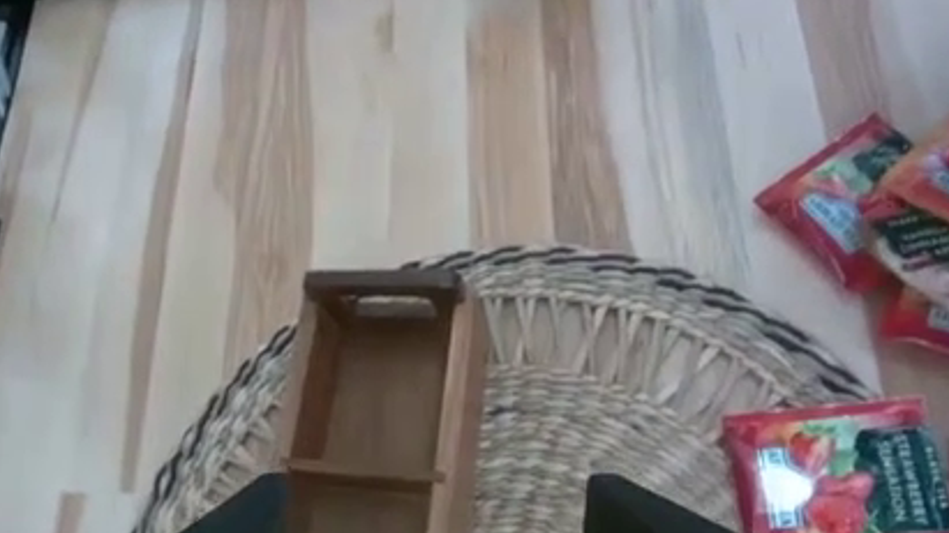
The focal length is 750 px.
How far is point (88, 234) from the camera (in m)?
0.465
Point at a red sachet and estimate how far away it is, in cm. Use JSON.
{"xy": [809, 201], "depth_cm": 34.9}
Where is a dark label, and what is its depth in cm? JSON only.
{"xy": [910, 506], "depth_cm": 29.2}
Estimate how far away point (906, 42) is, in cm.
36.7
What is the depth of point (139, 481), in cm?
39.3
